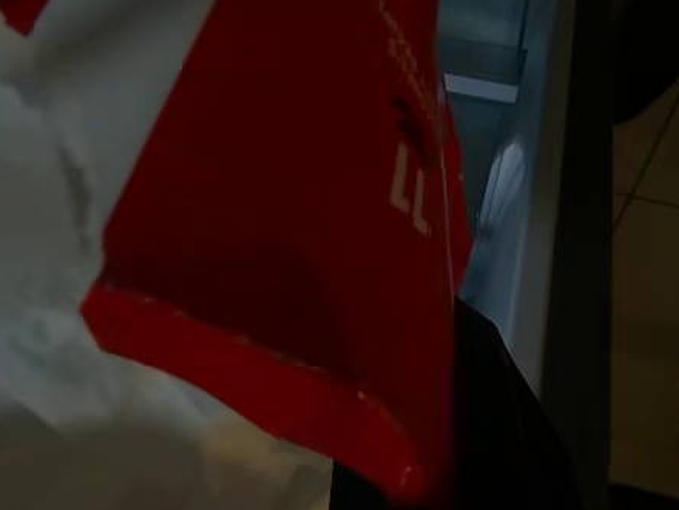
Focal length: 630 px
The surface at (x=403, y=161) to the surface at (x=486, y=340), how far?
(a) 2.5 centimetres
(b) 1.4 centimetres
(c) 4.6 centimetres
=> (a) 2.5 centimetres
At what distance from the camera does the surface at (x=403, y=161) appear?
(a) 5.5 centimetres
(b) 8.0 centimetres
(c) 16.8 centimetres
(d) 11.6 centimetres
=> (b) 8.0 centimetres
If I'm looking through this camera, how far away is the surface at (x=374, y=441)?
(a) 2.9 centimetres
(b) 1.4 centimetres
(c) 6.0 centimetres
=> (c) 6.0 centimetres
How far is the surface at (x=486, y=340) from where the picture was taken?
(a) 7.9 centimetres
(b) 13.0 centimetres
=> (a) 7.9 centimetres
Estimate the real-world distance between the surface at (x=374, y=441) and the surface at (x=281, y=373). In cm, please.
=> 1.1 centimetres.
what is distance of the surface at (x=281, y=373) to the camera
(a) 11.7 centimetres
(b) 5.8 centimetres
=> (b) 5.8 centimetres
